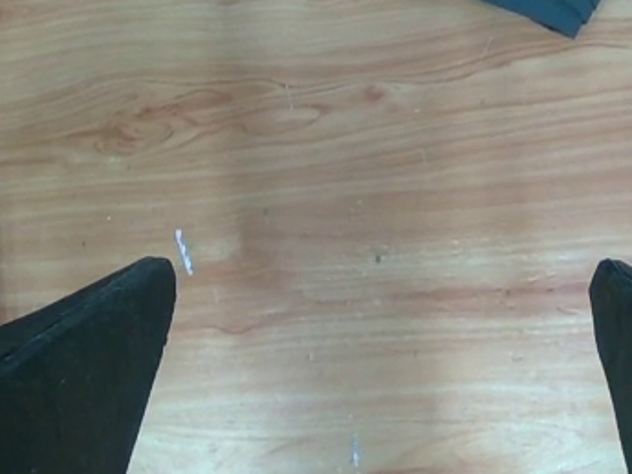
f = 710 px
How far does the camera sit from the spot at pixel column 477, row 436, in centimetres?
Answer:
37.4 centimetres
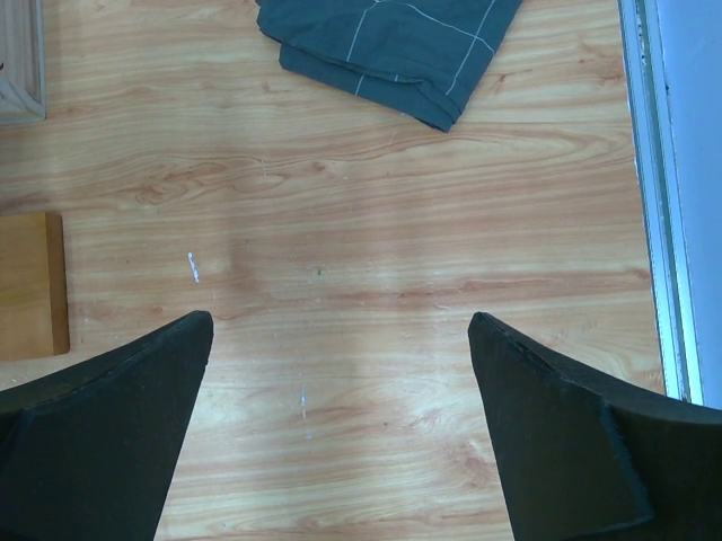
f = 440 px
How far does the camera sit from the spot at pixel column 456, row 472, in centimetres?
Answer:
35.4 centimetres
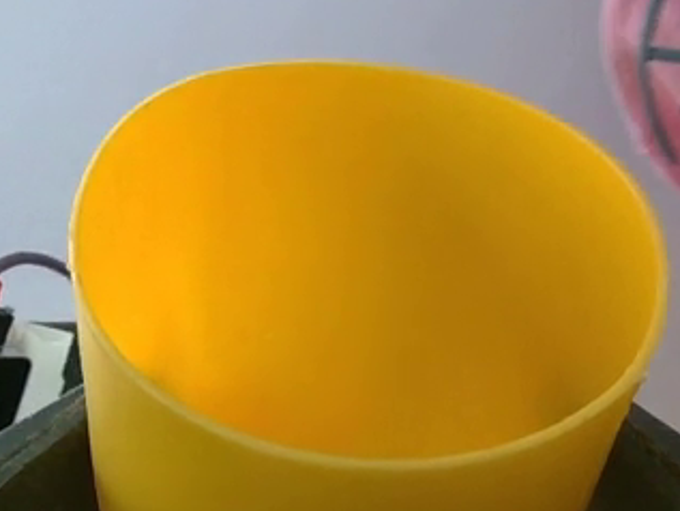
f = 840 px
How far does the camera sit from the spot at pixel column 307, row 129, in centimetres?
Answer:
13.9 centimetres
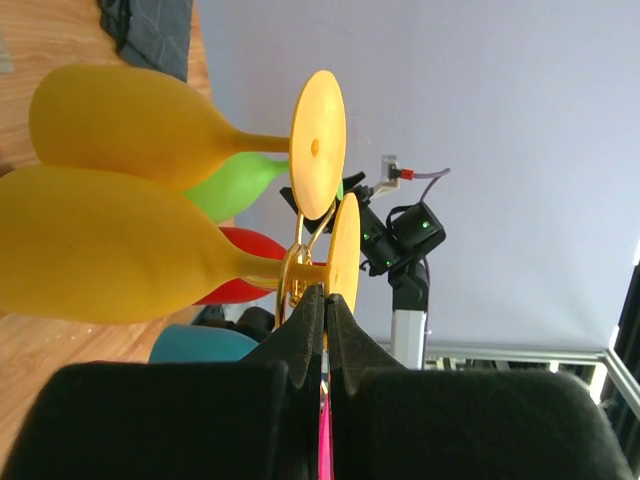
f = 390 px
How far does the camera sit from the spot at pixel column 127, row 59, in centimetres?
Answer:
54.3 centimetres
